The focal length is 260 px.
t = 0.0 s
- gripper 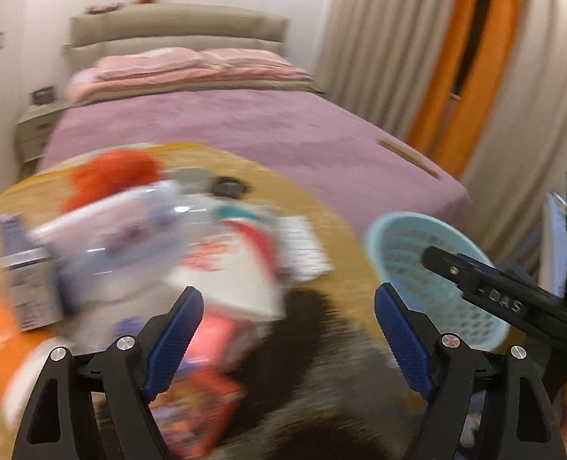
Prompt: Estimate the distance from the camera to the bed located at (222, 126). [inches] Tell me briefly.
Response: Approximately 37.9 in.

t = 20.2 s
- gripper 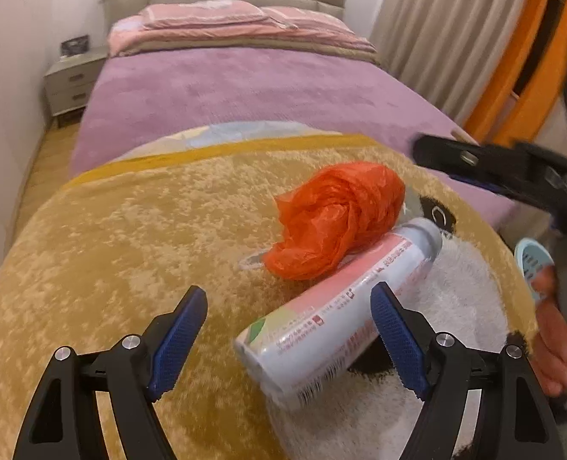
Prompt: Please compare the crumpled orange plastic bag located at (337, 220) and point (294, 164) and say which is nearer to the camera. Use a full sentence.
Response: The crumpled orange plastic bag located at (337, 220) is in front.

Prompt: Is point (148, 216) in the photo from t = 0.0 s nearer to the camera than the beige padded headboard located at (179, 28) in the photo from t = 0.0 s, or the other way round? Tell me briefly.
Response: Point (148, 216) in the photo from t = 0.0 s is closest.

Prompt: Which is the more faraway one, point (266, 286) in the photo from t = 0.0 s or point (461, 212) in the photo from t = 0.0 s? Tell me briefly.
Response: point (461, 212) in the photo from t = 0.0 s

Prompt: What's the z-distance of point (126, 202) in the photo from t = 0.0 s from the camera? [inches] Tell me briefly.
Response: The depth is 8.3 in.

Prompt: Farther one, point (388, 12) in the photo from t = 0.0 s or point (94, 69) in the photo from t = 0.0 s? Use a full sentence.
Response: Point (388, 12) in the photo from t = 0.0 s, it's more distant.

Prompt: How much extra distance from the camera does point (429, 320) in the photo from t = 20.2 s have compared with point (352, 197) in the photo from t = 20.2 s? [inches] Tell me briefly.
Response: By about 1.0 in.

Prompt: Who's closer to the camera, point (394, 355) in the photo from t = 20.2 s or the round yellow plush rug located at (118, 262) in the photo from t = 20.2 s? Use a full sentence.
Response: Point (394, 355) in the photo from t = 20.2 s is the nearer one.

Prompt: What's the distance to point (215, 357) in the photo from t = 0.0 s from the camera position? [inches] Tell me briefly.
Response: Around 6.1 in.

